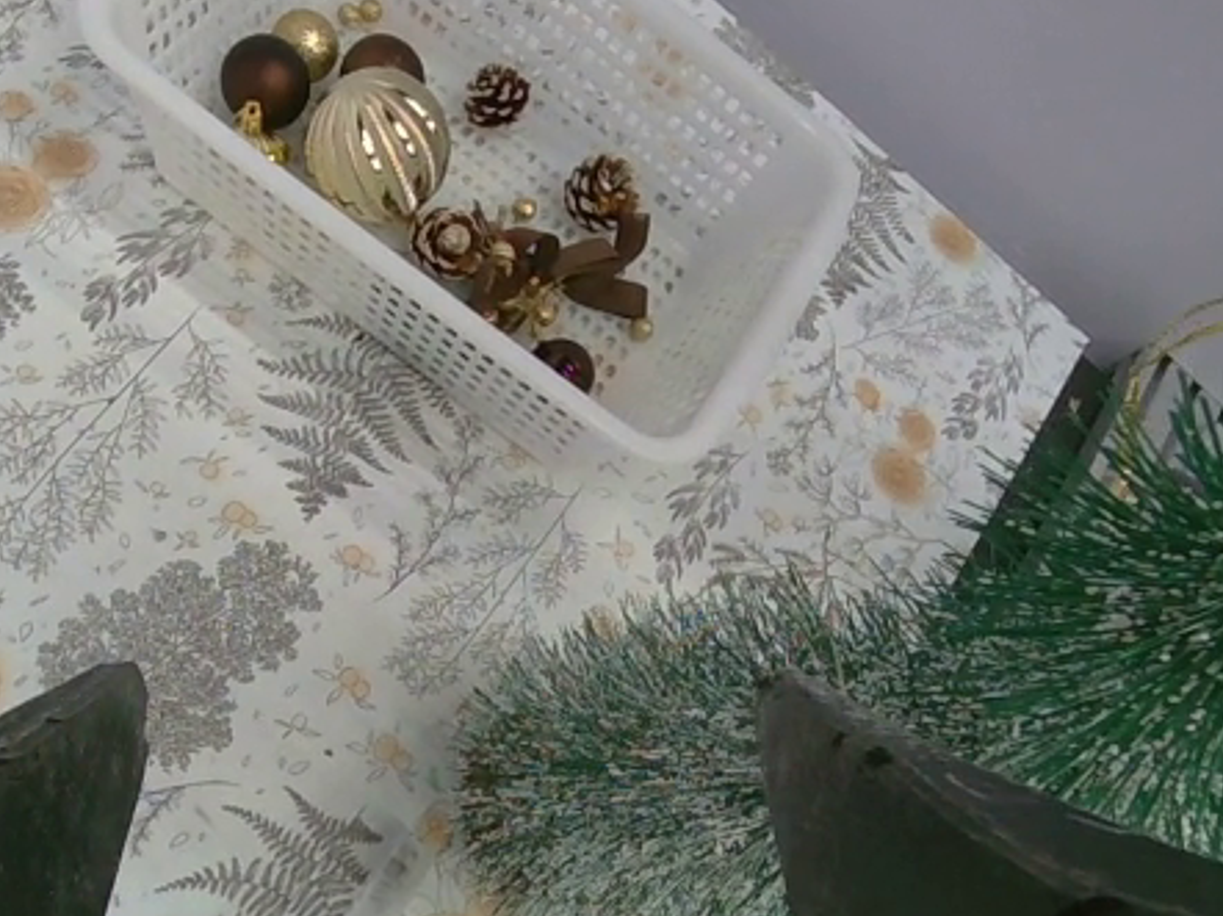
1. To tow the gold glitter bauble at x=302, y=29 closer to the centre of the photo, which side of it should the rope be tied to, left or right?
Right
2. Which side edge of the image, right or left, would the gold glitter bauble reach if pushed sideways along the longest route out?
Right
